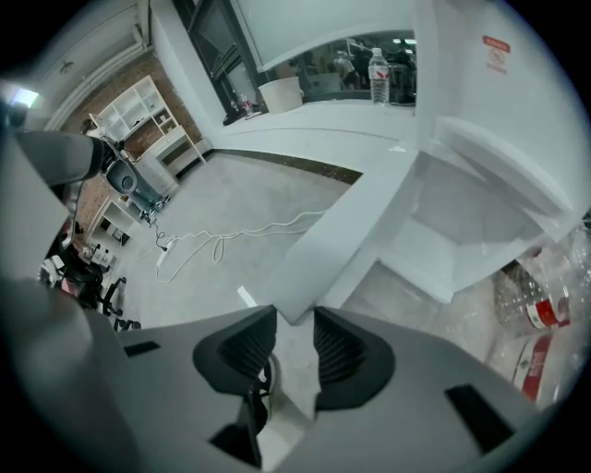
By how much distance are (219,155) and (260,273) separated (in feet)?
7.550

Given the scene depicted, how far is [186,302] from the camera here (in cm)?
55.9

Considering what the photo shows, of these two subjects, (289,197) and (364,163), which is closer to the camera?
(364,163)

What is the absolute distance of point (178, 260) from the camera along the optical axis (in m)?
0.743

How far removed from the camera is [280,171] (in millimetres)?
996

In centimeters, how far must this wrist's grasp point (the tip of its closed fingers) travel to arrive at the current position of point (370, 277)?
42.8

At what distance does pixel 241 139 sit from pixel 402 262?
1.611m

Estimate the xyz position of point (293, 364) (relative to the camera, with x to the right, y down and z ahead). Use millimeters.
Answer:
(-14, 402, 352)

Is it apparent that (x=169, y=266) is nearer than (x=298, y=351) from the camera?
No

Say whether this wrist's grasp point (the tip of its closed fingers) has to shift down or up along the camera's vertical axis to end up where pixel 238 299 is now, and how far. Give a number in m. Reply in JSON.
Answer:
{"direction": "down", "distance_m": 0.199}

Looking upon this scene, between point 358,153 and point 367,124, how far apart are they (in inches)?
5.60

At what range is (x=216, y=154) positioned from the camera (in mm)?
2023

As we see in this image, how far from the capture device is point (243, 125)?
3.178 ft

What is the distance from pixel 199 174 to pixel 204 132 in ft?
2.934

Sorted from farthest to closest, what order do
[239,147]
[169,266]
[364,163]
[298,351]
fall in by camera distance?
[239,147] → [169,266] → [364,163] → [298,351]

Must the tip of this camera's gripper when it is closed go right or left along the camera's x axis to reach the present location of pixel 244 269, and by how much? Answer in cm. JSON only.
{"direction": "left", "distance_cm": 23.0}

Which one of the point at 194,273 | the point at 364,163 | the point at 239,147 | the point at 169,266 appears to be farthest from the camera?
the point at 239,147

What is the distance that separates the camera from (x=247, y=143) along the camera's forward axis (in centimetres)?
116.8

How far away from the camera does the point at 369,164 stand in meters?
0.541

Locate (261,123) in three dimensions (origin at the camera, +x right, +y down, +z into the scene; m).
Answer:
(-0.254, -0.819, 0.809)

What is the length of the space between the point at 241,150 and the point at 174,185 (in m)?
1.362

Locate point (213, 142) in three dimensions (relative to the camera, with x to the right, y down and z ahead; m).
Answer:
(-1.383, -1.579, 1.828)

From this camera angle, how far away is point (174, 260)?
76.1 cm

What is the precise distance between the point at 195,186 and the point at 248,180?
3.109 ft

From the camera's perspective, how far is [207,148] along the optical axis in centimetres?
211.8

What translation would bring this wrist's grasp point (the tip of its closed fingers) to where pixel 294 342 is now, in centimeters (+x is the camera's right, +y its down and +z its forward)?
(-0.4, 28.6, 28.4)

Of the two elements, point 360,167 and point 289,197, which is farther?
point 289,197
